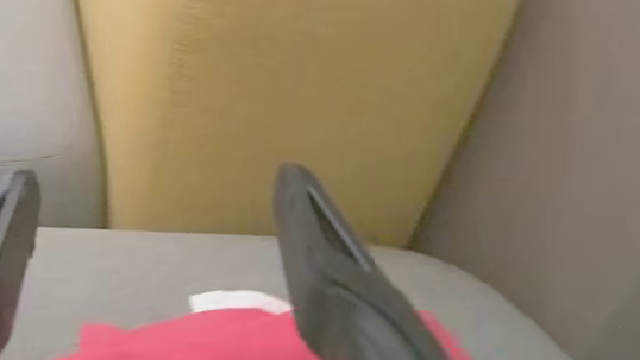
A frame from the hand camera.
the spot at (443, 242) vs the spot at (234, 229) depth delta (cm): 10.8
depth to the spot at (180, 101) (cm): 47.1
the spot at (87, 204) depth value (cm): 55.6
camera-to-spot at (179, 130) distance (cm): 48.5
